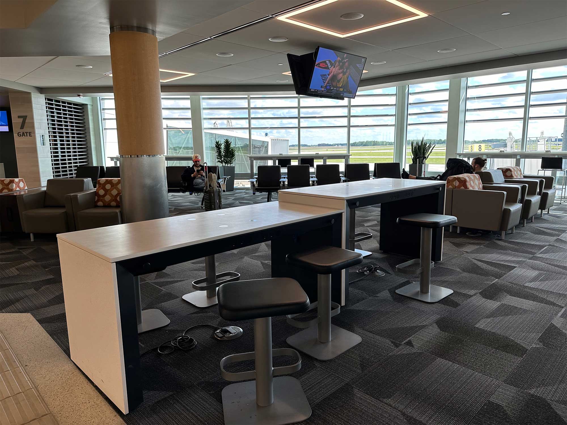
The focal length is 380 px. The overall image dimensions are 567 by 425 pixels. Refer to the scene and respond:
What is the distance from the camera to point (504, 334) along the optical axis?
2.62m

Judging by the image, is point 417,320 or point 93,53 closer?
point 417,320

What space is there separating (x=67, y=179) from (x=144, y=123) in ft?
8.98

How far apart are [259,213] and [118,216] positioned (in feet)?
10.3

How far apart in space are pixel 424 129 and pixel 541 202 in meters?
5.47

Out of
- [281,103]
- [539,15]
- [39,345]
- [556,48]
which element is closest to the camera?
[39,345]

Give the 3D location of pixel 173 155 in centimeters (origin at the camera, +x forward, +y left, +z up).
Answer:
(1231, 352, 182)

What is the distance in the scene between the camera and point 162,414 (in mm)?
1901

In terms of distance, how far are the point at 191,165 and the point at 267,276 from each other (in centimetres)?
823

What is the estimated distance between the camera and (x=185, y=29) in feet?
14.1

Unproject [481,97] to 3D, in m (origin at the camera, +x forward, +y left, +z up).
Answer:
(10.30, -5.30, 3.07)

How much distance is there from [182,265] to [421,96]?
9.77m

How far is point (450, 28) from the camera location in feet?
18.0

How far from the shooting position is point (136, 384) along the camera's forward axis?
1.92 meters

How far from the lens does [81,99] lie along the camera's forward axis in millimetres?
12422

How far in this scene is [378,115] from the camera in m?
12.2

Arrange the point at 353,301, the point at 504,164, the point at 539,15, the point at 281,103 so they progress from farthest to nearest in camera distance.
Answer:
the point at 281,103 > the point at 504,164 > the point at 539,15 > the point at 353,301

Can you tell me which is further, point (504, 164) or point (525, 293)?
point (504, 164)

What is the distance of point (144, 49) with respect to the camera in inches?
158

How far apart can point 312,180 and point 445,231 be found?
127 inches

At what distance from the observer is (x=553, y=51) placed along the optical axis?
270 inches

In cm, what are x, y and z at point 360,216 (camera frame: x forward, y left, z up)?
(688, -138, -7)

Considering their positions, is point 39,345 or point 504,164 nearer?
point 39,345
